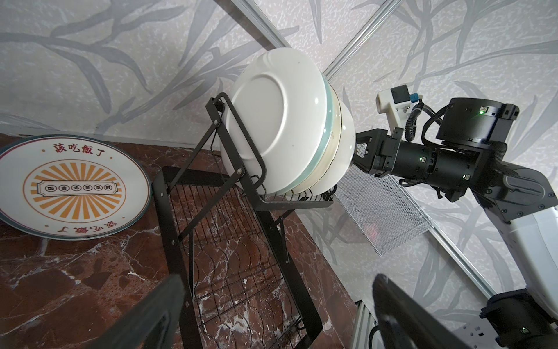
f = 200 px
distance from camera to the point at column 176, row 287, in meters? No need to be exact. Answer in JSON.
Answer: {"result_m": 0.09}
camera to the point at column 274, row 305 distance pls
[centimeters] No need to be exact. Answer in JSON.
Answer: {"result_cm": 47}
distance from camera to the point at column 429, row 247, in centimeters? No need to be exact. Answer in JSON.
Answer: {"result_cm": 66}
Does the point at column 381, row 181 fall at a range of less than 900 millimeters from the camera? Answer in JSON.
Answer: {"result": true}
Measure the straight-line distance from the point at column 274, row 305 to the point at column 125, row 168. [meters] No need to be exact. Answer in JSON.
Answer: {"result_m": 0.44}
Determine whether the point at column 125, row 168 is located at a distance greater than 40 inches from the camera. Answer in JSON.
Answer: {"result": false}
